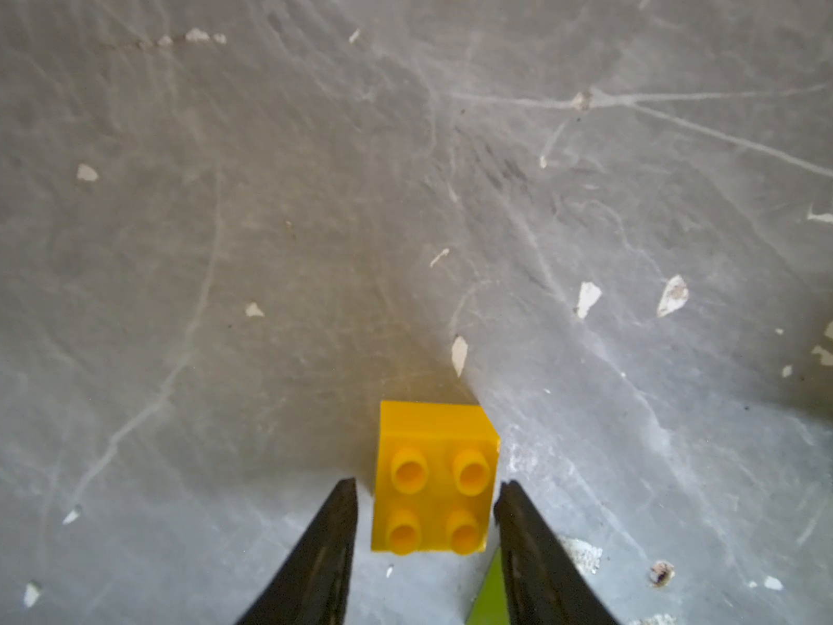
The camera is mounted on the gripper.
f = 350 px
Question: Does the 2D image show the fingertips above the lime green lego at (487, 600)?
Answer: yes

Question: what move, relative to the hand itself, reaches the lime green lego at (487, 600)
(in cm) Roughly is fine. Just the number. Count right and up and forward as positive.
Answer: [2, -5, 0]

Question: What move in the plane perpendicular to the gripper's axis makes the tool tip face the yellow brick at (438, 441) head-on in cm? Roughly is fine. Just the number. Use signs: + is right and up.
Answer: [0, 2]

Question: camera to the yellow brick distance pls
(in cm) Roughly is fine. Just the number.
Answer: 9

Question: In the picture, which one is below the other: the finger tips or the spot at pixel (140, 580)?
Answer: the spot at pixel (140, 580)

